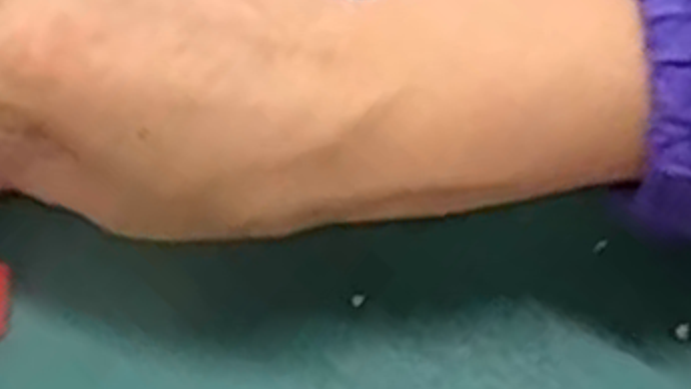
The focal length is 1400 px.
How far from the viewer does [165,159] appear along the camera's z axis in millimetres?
296

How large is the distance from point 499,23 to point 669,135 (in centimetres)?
4.3

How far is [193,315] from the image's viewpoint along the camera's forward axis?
35.0 cm

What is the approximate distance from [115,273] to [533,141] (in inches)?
4.65

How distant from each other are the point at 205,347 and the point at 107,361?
0.080 ft

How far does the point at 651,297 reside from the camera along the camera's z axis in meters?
0.35

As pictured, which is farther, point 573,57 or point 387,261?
point 387,261

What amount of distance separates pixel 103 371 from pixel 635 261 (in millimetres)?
136

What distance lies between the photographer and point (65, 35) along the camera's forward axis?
0.29 metres

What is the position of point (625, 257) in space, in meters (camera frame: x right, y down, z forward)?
(0.071, 0.016, 0.353)

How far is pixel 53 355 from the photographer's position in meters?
0.35

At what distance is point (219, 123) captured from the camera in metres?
0.29

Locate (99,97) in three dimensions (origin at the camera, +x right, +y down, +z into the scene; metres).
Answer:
(-0.052, -0.020, 0.292)

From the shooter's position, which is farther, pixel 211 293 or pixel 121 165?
pixel 211 293

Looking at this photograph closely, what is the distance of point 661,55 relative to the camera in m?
0.29

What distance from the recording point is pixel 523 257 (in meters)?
0.35

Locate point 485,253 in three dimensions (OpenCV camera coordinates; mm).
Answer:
(35, 15, 354)

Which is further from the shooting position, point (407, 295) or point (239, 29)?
point (407, 295)

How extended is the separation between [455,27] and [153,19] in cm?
6.4

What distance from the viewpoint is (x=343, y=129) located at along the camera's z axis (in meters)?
0.29
